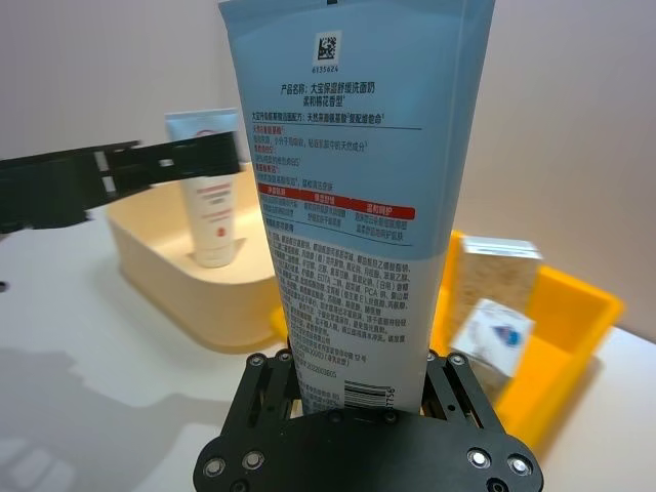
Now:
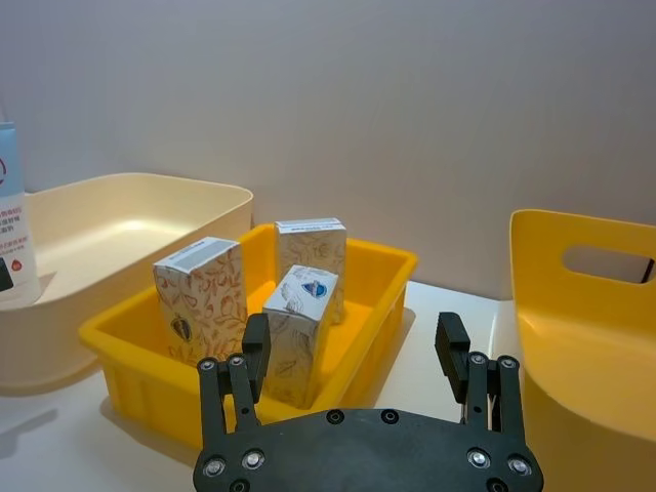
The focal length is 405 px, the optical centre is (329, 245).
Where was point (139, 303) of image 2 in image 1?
hidden
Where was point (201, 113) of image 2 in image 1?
hidden
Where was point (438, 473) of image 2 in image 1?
on the gripper
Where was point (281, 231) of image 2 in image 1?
[467, 249]
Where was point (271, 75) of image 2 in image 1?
hidden
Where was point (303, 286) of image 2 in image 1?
[495, 329]
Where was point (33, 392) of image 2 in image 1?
[224, 351]
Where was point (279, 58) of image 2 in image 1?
[491, 50]
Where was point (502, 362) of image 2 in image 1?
on the gripper
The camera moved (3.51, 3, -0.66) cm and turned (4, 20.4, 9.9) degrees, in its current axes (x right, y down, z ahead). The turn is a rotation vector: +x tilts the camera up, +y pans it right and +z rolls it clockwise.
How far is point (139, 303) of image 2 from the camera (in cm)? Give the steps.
Same point in image 1: hidden, so can't triangulate
Depth by eye ≈ 29.9 cm
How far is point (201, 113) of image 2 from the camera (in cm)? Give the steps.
Same point in image 1: hidden, so can't triangulate
Depth by eye ≈ 54.2 cm
